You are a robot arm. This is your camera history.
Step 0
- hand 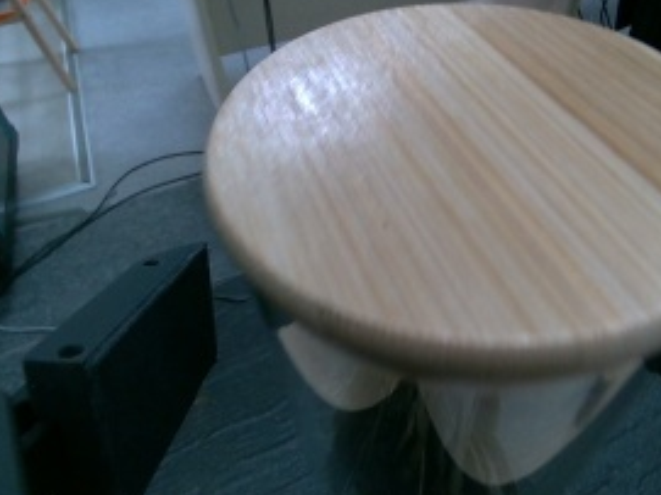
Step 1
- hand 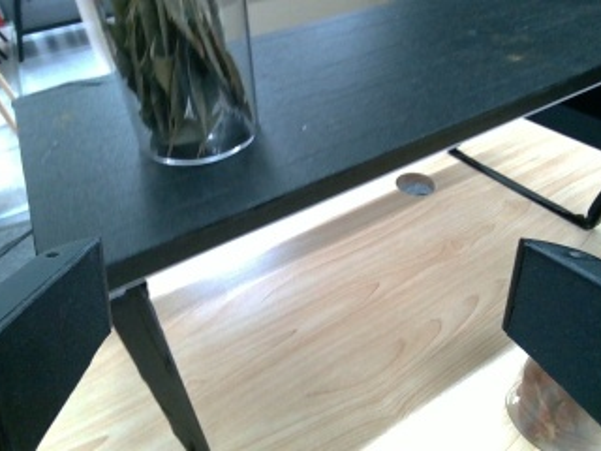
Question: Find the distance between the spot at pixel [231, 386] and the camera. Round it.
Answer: 0.3 meters

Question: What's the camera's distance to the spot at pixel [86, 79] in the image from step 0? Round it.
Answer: 2.1 meters

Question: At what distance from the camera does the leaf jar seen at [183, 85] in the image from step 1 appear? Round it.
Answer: 0.2 meters

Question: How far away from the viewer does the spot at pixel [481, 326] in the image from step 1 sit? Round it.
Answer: 0.3 meters

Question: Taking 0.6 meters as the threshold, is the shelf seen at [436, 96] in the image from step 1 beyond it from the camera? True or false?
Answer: false

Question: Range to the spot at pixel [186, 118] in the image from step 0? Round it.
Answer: 1.8 meters

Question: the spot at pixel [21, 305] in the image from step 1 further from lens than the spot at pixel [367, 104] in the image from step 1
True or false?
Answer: false

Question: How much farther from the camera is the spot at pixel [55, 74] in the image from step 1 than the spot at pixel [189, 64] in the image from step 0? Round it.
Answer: 0.4 meters

